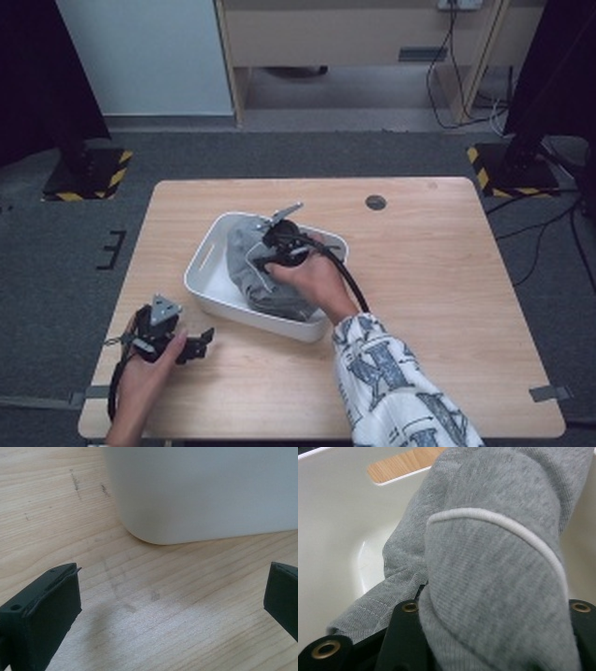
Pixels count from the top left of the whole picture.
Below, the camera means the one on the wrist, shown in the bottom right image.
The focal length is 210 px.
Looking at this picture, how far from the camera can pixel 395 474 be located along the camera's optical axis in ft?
0.87

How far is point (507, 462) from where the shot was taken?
0.08 metres

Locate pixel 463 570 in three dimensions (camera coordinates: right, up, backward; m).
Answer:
(0.006, -0.004, -0.069)

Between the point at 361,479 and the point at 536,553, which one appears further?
the point at 361,479

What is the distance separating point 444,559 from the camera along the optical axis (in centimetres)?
7.5

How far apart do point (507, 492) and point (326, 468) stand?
0.14 m

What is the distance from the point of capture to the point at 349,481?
0.17 m

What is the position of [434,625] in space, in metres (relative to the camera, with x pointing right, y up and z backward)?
(-0.004, -0.022, -0.069)

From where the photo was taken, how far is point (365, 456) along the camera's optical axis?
0.529 ft

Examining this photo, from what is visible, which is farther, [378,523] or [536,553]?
[378,523]

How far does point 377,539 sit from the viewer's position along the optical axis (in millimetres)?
226

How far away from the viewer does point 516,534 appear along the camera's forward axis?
0.07 metres

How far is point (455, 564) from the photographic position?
7.1cm

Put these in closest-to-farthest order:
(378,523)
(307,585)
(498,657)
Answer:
(498,657), (307,585), (378,523)

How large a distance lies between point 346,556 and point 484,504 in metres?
0.17

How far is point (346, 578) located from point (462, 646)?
0.17 m

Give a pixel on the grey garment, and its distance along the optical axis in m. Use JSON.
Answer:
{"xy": [494, 588], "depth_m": 0.063}

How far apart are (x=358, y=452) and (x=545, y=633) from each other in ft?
0.55
